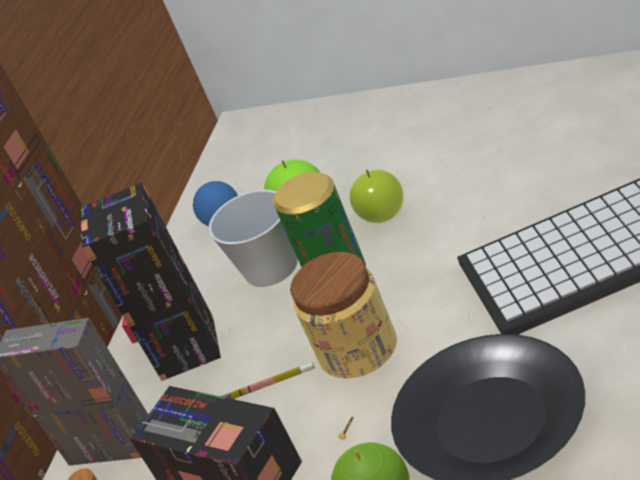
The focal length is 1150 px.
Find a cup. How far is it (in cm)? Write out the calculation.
Location: (259, 252)
Edge pixels: (237, 196), (266, 286)
Size in pixels = sqrt((266 - 237)^2 + (286 - 196)^2) = 95 px
Actual size: about 10.7 cm
Distance from the camera = focal length * actual size / size in pixels = 1150 * 10.7 / 95 = 129.5 cm
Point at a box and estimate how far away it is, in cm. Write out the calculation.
Location: (149, 281)
Edge pixels: (103, 198), (193, 368)
Size in pixels = sqrt((193 - 103)^2 + (368 - 198)^2) = 192 px
Actual size: about 20.4 cm
Distance from the camera = focal length * actual size / size in pixels = 1150 * 20.4 / 192 = 122.2 cm
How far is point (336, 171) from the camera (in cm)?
140.7
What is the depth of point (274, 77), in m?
1.549
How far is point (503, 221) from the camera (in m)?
1.233
